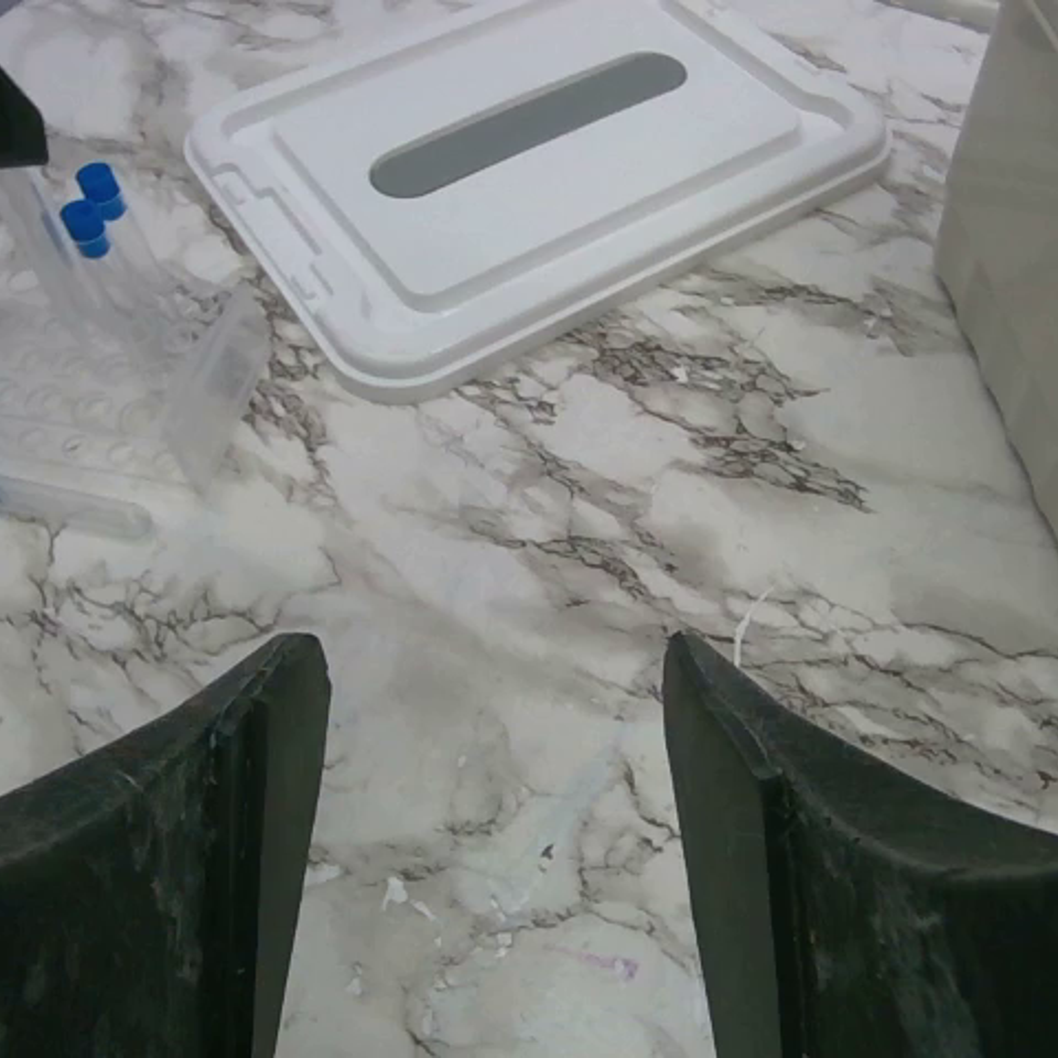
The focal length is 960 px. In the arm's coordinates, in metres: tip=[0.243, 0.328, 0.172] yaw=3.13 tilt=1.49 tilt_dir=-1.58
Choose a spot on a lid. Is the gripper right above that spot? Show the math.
Lid: pixel (463, 181)
Spot straight below the gripper: (532, 911)
Error right in the picture ≈ -0.028 m
Error up in the picture ≈ 0.307 m
Picture right, in the arm's axes = (cos(yaw), sin(yaw)) = (cos(3.13), sin(3.13)) = (-1.000, 0.012)
Picture up, in the arm's axes = (-sin(yaw), cos(yaw)) = (-0.012, -1.000)
Move = error right × picture right + error up × picture up = -0.028 × (-1.000, 0.012) + 0.307 × (-0.012, -1.000) = (0.024, -0.307) m
Goal = tip + move = (0.243, 0.328) + (0.024, -0.307) = (0.267, 0.021) m
Distance to move = √(0.024² + (-0.307)²) = 0.308 m
Lined up (within 0.02 m)? 0.308 ≥ 0.02, so no
